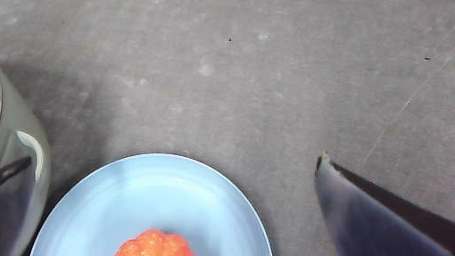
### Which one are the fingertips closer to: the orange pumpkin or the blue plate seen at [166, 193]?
the orange pumpkin

